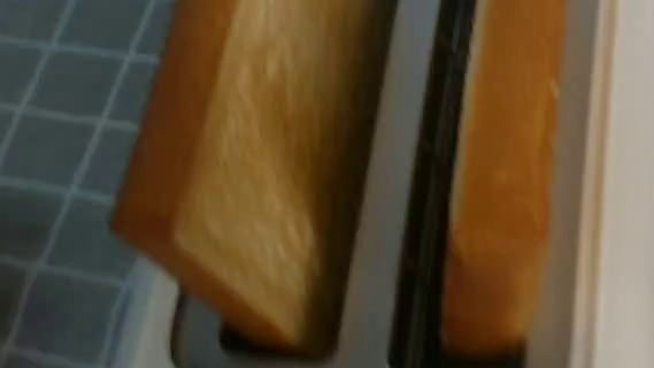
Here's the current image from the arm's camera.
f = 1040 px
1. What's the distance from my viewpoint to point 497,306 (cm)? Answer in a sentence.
Measured from the camera, point 497,306 is 21.5cm away.
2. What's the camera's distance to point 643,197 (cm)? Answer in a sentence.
Point 643,197 lies at roughly 25.3cm from the camera.
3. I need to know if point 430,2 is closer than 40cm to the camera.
yes
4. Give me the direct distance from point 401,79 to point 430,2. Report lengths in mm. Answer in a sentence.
In the real scene, point 401,79 and point 430,2 are separated by 25mm, point to point.
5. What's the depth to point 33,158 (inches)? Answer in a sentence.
From where the picture was taken, point 33,158 is about 19.7in away.
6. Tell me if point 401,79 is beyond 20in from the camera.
no
